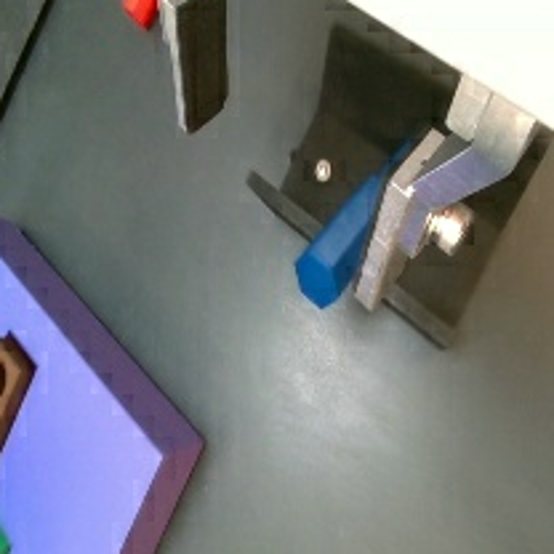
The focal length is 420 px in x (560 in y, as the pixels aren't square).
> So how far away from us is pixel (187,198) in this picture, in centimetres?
Its depth is about 29.9 centimetres.
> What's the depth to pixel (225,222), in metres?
Maybe 0.287 metres.
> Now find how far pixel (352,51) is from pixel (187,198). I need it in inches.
Around 5.3 inches, point to point.
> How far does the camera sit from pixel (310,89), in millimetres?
Maybe 279 millimetres.
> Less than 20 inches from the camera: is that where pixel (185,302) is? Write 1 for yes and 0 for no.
1
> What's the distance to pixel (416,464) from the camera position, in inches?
9.2 inches.
